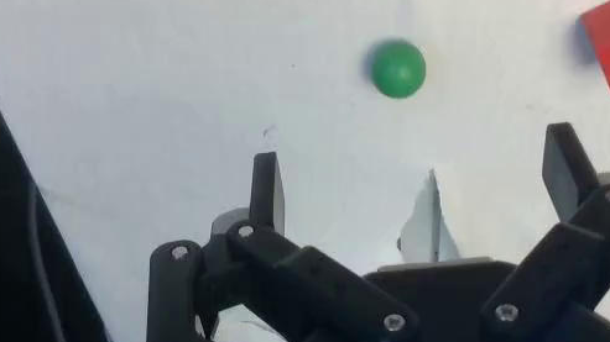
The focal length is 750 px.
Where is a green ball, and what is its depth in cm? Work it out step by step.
Position in the image: (399, 63)
Endpoints: (399, 41), (399, 98)
Span in pixels = 98 − 41 = 57 px
Physical span ≈ 4.3 cm
Distance = focal length × physical span ÷ span in pixels = 750 × 4.3 ÷ 57 = 56.6 cm
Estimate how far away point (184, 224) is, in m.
0.758
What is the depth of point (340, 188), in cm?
71.7
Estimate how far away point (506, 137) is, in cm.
66.8
